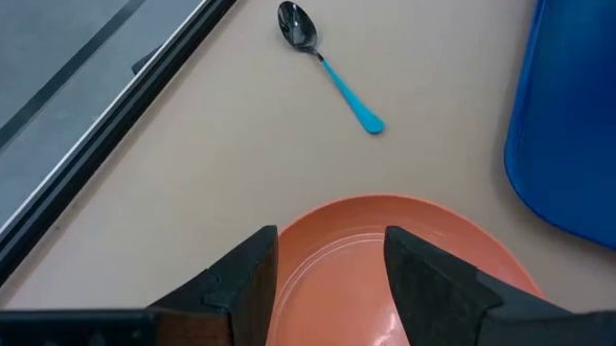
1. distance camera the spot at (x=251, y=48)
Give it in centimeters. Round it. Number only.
43
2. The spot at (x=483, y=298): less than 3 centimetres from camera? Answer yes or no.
No.
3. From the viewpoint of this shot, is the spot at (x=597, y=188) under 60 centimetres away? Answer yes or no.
Yes.
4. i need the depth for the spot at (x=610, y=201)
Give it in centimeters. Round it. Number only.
33
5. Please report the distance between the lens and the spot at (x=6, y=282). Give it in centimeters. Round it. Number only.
30
